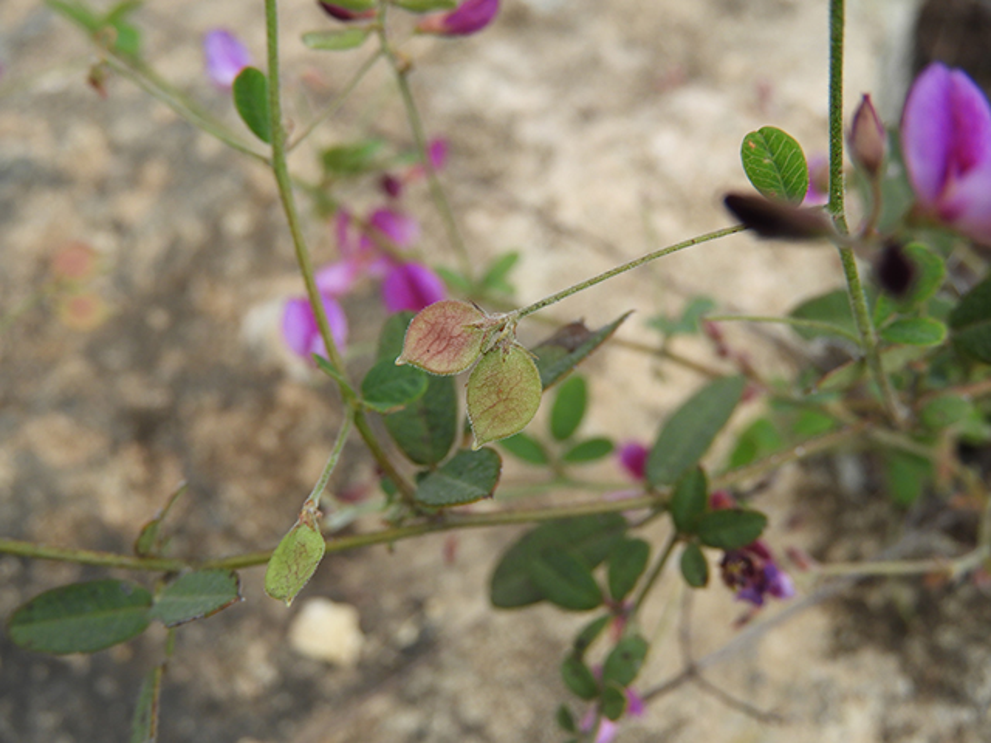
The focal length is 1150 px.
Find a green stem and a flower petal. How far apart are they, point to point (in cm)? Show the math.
Green stem: at (425, 149), depth ≈ 7.5 cm
Flower petal: at (928, 132), depth ≈ 4.8 cm
Gap across the image ≈ 2.3 cm
Depth gap = 7.5 - 4.8 = 2.7 cm
Total distance = √(gap across the image² + depth gap²) = √(2.3² + 2.7²) = 3.5 cm
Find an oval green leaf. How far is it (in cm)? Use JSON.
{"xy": [81, 618], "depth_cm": 5.6}
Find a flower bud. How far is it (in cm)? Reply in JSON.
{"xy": [867, 138], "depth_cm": 4.7}
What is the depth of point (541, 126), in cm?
11.2
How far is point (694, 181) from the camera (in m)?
0.107
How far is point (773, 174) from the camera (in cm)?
4.5
